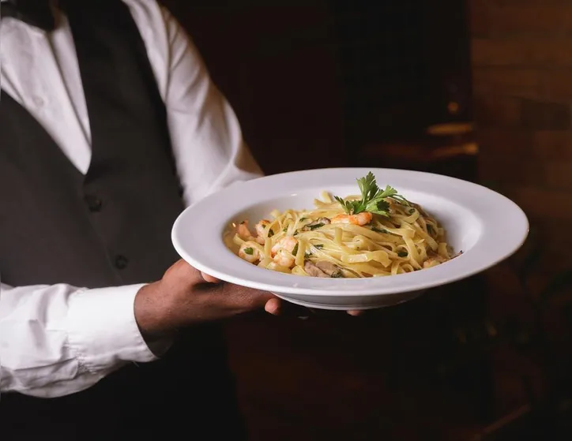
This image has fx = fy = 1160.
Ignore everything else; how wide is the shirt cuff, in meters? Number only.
0.076

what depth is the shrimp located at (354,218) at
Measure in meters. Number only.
0.976

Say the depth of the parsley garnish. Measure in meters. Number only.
0.987

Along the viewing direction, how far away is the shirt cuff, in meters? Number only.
1.085

